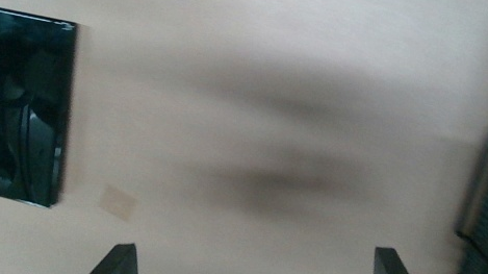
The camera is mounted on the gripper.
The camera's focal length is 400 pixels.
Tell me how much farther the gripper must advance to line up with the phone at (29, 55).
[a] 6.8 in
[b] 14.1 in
[a] 6.8 in
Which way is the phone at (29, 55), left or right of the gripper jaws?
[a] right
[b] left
[b] left
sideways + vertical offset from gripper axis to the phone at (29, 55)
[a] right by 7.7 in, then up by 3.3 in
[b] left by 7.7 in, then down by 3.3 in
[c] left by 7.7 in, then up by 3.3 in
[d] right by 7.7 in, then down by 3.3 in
[c] left by 7.7 in, then up by 3.3 in
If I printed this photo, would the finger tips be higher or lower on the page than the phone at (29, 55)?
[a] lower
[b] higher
[a] lower
